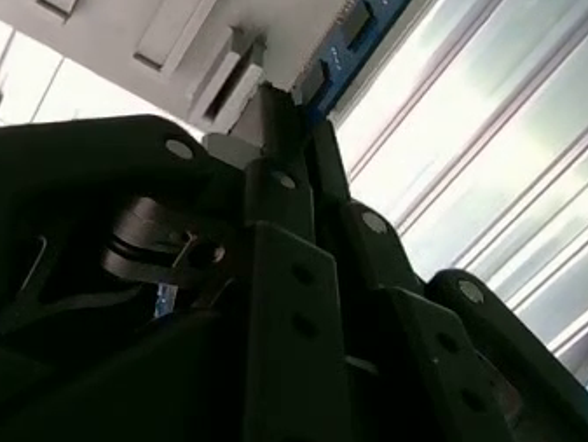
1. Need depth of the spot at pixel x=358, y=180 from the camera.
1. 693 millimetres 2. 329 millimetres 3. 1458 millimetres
2
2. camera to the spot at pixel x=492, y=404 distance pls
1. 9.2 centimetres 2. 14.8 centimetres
1
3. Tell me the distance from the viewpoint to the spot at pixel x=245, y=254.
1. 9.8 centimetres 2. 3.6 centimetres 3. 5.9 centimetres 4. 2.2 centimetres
1
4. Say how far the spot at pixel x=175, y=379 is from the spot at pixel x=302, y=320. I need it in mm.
19 millimetres
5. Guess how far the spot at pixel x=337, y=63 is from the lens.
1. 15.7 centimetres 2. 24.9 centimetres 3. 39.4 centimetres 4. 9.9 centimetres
1
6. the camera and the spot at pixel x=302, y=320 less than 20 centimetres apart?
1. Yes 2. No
1
